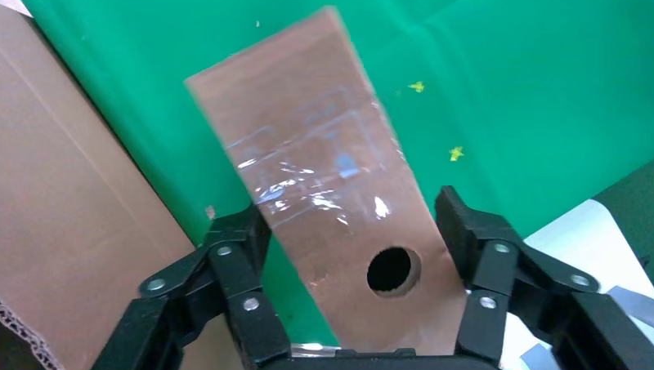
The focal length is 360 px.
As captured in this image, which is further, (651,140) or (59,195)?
(651,140)

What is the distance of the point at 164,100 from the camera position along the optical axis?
1.092ft

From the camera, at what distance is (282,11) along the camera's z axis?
33.0 centimetres

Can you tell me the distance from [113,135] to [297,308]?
0.256 metres

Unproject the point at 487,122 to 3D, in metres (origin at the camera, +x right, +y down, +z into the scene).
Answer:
(0.173, -0.068, 0.379)

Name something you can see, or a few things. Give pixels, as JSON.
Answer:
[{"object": "box", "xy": [328, 177]}]

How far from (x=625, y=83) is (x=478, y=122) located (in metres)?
0.178

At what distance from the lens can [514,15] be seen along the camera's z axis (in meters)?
0.359

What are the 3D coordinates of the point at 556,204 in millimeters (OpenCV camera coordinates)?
(270, 23, 411)

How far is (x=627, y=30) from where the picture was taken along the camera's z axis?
1.237ft

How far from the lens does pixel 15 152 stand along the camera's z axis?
0.708 feet

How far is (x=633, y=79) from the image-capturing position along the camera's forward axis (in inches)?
15.35

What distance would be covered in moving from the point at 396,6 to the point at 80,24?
28.5 centimetres

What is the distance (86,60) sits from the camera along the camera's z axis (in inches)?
12.51

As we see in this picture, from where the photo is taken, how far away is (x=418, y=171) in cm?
38.1

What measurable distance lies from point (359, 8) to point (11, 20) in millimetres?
288
